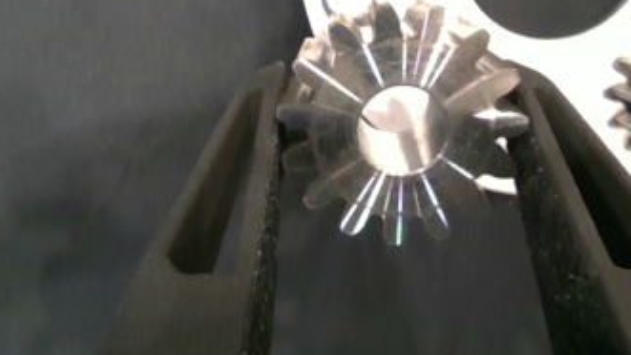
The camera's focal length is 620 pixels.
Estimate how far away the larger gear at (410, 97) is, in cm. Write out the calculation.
True size ≈ 3.7 cm
Endpoints: (369, 222), (440, 9)
Apparent size = √((440 - 369)² + (222 - 9)²) = 225 px
Depth = focal length · true size / apparent size = 620 · 3.7 / 225 = 10.2 cm
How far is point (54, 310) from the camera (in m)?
0.208
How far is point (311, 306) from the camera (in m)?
0.197
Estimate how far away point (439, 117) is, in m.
0.100
